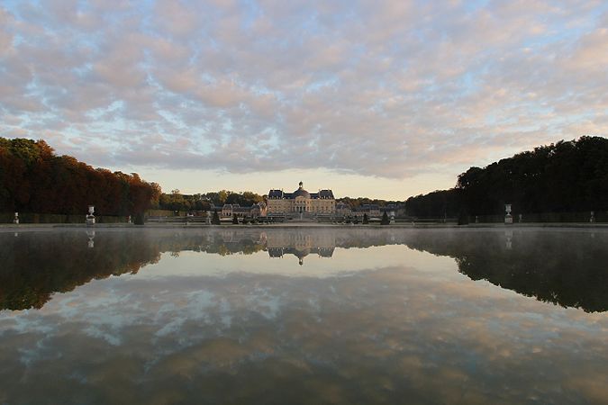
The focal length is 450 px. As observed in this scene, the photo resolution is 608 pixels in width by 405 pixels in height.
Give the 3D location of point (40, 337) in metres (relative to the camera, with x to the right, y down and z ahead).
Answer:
(-3.13, 1.61, 5.31)

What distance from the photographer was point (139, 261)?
13.2 m

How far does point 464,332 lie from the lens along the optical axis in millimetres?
5590

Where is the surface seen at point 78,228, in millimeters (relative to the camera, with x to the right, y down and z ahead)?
(-22344, 2547, 44219)

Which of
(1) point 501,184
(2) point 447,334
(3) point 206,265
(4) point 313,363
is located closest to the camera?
(4) point 313,363

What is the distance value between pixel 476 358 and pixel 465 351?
0.73ft

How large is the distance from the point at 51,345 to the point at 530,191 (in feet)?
215

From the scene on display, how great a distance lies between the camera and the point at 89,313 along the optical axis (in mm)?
6523

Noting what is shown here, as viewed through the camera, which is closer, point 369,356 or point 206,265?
point 369,356

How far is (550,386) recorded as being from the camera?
12.8 feet

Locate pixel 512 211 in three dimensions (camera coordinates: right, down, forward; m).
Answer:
(30.27, 1.37, 64.56)

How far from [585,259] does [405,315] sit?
1014 centimetres

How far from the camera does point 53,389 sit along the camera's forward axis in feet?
12.7

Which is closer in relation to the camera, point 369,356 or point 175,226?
point 369,356

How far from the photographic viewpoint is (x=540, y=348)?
16.3ft

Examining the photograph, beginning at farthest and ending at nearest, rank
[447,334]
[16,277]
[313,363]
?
[16,277] → [447,334] → [313,363]

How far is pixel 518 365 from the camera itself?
14.5 ft

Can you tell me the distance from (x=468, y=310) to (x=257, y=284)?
4093mm

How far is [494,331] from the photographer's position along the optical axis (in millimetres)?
5629

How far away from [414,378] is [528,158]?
212ft

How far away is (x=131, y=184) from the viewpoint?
259ft

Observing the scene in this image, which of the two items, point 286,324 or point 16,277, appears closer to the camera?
point 286,324

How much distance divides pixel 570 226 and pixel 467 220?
460 inches
